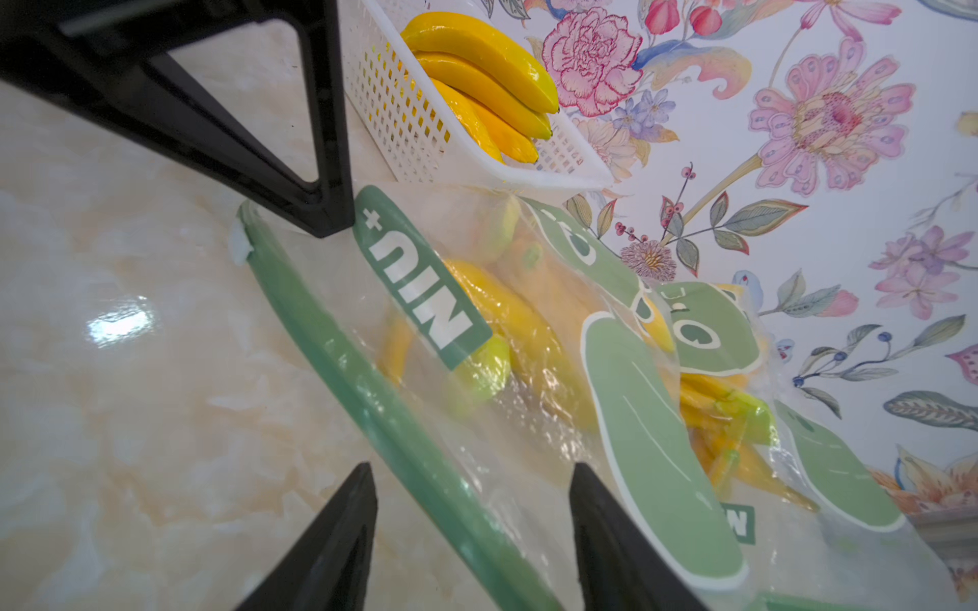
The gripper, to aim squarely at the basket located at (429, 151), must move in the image up.
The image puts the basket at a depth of 29.0 cm.
